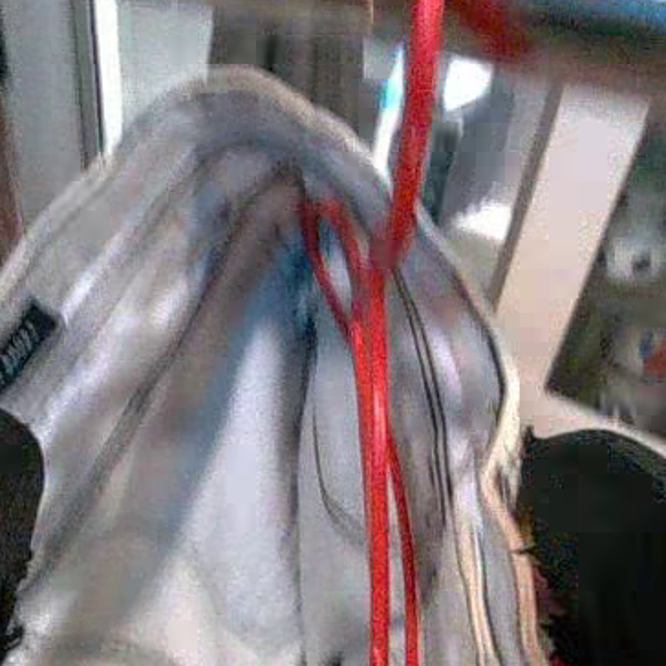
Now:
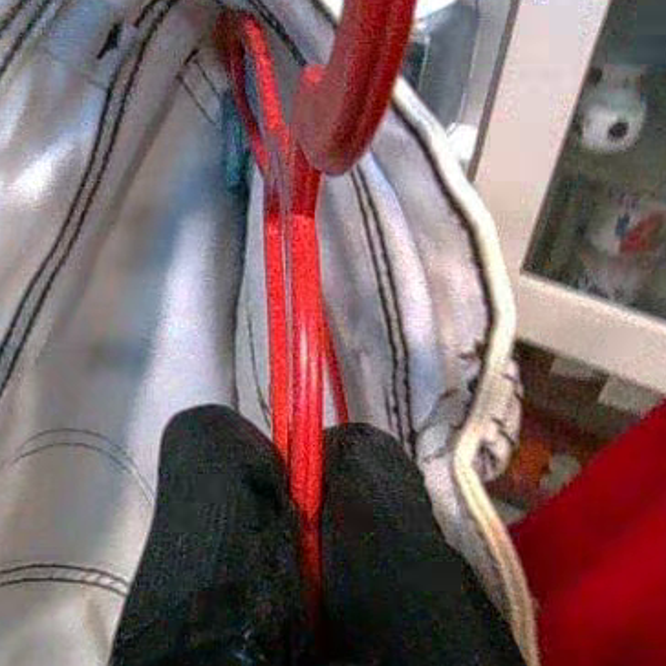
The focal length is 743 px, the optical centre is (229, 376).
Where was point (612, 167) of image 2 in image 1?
[635, 299]
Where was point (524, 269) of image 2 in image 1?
[548, 387]
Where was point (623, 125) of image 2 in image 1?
[646, 259]
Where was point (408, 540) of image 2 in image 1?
on the gripper
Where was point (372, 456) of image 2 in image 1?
on the gripper
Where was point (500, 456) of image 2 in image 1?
on the gripper
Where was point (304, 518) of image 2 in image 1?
on the gripper
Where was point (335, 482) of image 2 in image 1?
on the gripper
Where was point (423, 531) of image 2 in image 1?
on the gripper
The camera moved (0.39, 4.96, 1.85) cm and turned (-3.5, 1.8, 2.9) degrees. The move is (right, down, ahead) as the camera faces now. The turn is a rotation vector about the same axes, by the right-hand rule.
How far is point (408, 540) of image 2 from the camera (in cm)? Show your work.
In image 1: it moves with the camera, so can't triangulate
Depth by eye ≈ 7.0 cm
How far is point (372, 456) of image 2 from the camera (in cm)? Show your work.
In image 1: it moves with the camera, so can't triangulate
Depth by eye ≈ 8.4 cm
